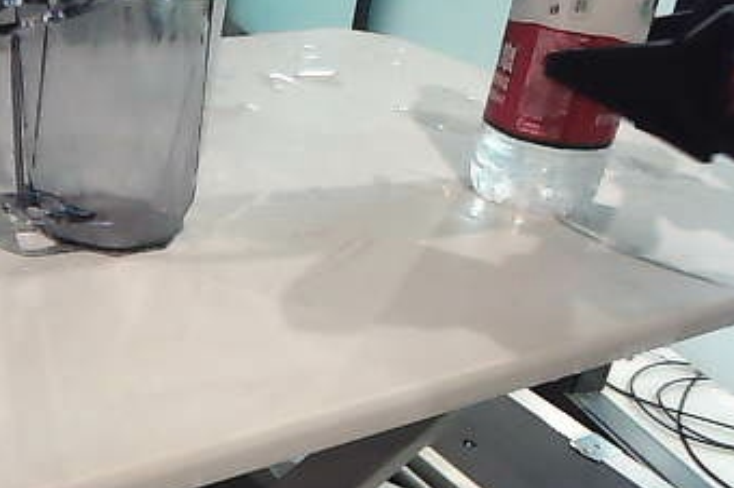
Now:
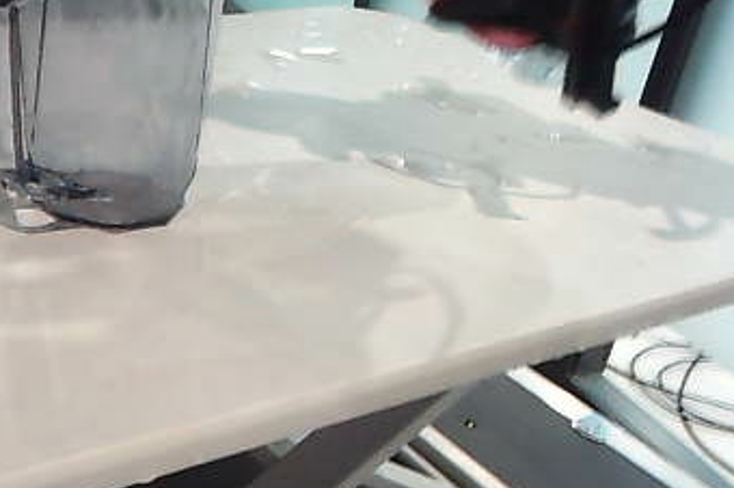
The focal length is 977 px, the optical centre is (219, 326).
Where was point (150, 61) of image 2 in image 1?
[149, 87]
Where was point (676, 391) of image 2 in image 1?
[676, 409]
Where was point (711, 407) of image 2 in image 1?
[710, 424]
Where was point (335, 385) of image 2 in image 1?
[333, 408]
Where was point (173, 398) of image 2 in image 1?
[172, 421]
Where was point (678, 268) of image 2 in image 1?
[674, 291]
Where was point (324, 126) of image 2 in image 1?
[322, 148]
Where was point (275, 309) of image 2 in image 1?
[273, 332]
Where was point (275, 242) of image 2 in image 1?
[273, 265]
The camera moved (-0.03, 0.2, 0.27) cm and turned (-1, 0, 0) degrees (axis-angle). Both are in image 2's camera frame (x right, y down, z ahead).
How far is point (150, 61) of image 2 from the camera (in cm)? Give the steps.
Same point in image 1: (149, 87)
Lens distortion: small
Without the rotation = (149, 87) rotated by (1, 0, 0) degrees = (149, 69)
Disparity in y = 69 - 61 = 8 px, too small to triangulate
Depth by eye ≈ 35.7 cm
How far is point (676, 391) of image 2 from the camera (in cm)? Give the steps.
Same point in image 1: (676, 409)
Lens distortion: small
Without the rotation = (676, 409) rotated by (1, 0, 0) degrees = (675, 392)
Disparity in x = 675 - 676 = -1 px, too small to triangulate
Depth by eye ≈ 168.4 cm
